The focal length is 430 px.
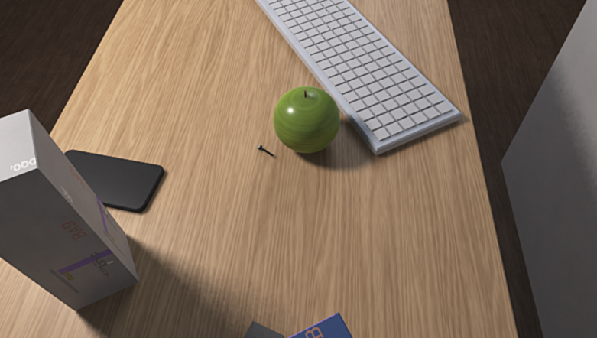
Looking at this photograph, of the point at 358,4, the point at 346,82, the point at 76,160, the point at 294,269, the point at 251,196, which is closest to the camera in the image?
the point at 294,269

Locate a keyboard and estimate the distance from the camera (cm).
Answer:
(357,66), 62.5 cm

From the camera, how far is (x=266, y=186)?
0.527 meters

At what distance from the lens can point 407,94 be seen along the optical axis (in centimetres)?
58.5

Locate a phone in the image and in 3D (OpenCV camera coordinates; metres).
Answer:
[118, 179], at (-0.222, 0.013, 0.535)

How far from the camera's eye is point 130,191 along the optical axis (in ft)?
1.715

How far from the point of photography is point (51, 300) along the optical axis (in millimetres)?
453

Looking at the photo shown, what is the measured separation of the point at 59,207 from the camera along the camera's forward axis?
1.095 ft

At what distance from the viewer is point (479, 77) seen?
1.592 m

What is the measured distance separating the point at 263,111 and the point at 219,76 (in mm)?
104

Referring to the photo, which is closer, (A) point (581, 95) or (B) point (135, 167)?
(B) point (135, 167)

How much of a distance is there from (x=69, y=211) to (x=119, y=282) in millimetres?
132

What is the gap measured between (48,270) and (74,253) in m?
0.028

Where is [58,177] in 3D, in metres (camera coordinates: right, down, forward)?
(-0.186, 0.006, 0.337)

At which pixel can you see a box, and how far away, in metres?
[46,214], 0.333 metres

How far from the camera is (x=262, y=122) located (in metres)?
0.591

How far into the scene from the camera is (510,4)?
1.850m

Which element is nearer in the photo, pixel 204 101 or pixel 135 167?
pixel 135 167

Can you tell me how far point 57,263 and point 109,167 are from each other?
0.188 meters

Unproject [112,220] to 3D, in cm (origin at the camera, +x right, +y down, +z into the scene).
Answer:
(-19.7, 5.5, 46.0)
